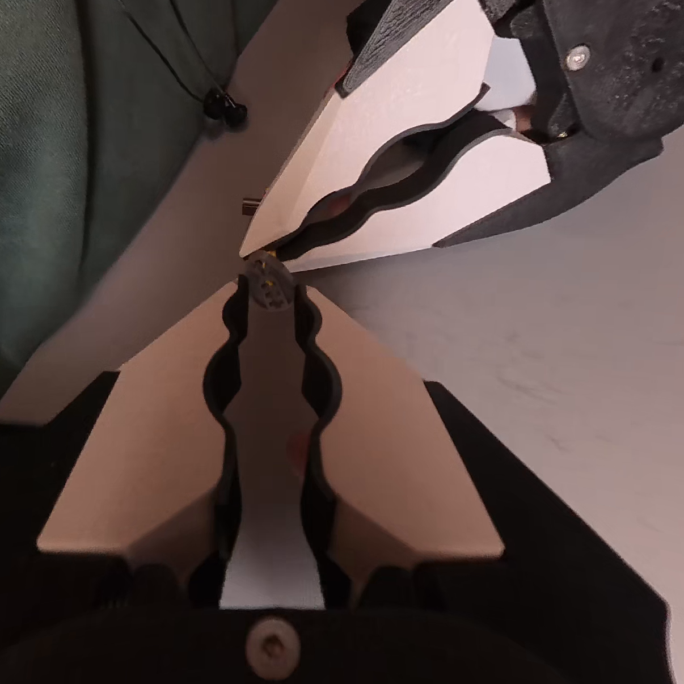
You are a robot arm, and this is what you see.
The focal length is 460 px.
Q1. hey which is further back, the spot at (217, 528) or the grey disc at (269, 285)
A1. The grey disc at (269, 285).

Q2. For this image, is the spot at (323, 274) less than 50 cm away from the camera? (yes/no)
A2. Yes.

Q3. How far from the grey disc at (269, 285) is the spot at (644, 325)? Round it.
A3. 14 cm.

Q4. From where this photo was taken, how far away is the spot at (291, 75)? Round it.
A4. 26 cm.

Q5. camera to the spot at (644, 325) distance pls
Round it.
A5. 18 cm.

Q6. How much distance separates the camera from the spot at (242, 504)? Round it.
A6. 19 cm.

